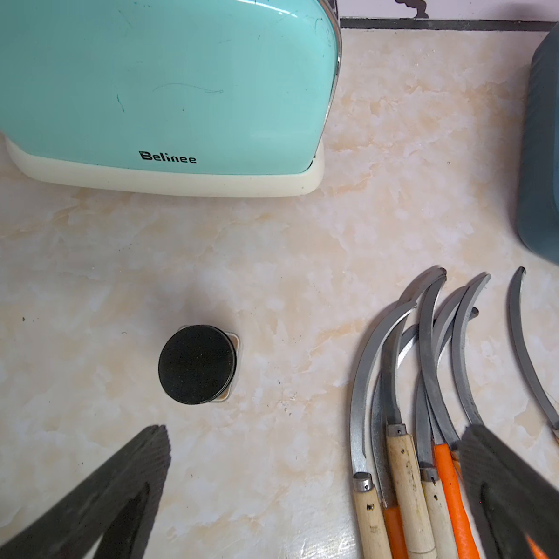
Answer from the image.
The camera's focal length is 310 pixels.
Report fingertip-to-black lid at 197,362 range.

Distance is 0.107 m.

